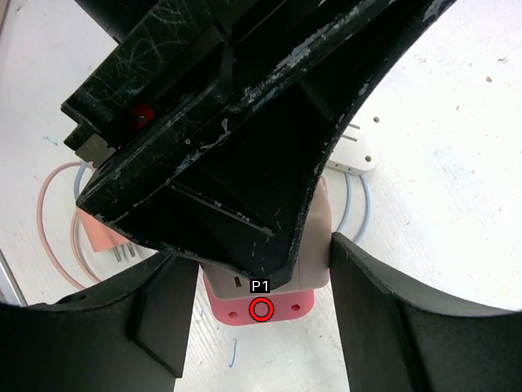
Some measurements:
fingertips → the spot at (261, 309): 46 mm
